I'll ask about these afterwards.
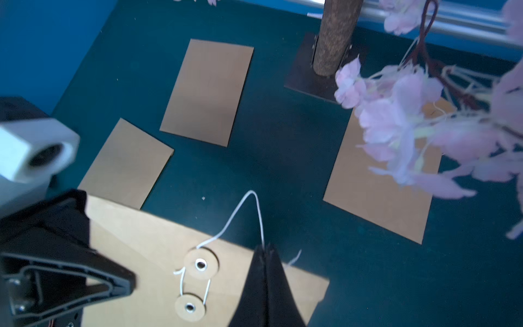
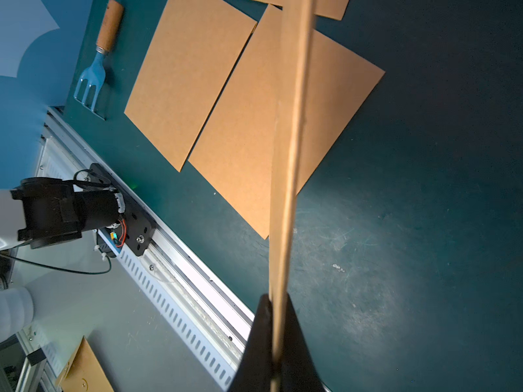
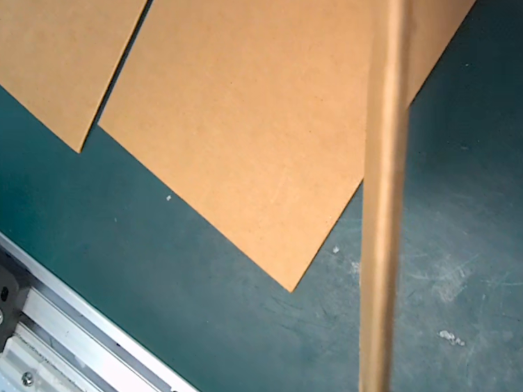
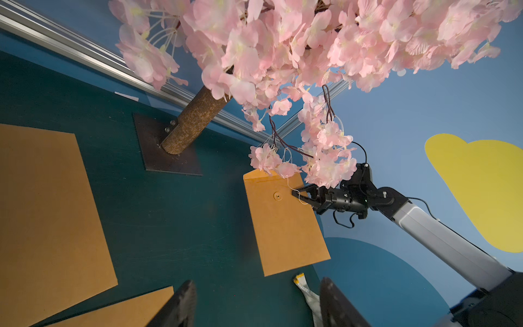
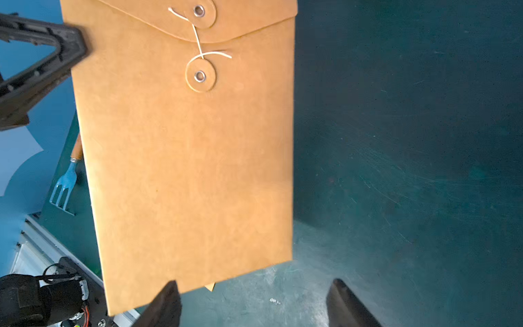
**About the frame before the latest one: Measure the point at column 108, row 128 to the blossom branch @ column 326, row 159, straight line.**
396 millimeters.

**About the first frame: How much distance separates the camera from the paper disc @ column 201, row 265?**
128 millimeters.

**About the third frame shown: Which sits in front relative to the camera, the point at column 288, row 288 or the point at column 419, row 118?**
The point at column 419, row 118.

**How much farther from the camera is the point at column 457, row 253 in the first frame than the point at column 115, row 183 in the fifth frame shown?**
150 millimeters.

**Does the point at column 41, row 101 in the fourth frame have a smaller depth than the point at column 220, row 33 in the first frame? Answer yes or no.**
Yes.

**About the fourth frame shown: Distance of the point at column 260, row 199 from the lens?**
480 millimeters.

